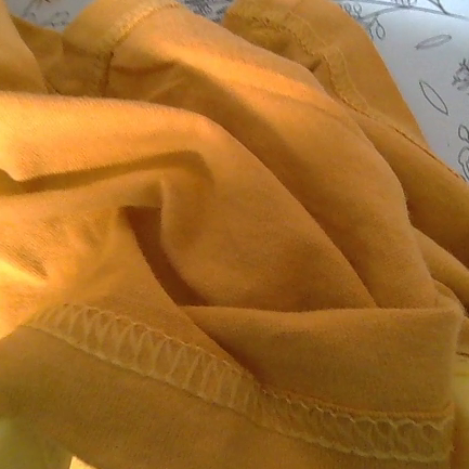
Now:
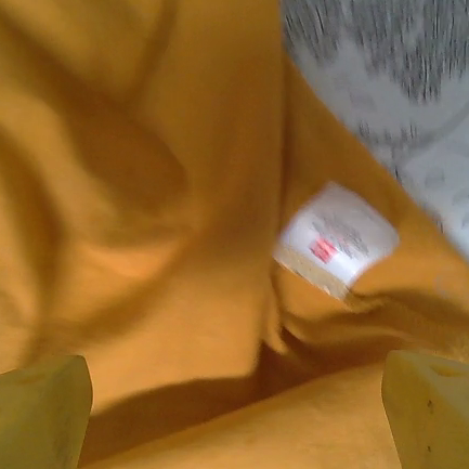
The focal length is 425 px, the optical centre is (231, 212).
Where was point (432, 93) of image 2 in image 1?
out of view
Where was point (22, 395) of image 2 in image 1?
on the gripper
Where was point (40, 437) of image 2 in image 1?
on the gripper
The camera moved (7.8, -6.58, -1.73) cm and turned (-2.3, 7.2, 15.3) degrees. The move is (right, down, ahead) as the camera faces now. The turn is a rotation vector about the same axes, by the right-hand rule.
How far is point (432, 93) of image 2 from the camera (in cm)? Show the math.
Same point in image 1: out of view, so can't triangulate
Depth by eye ~ 14.9 cm
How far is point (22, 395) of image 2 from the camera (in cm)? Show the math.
Same point in image 1: it moves with the camera, so can't triangulate
Depth by eye ~ 7.2 cm
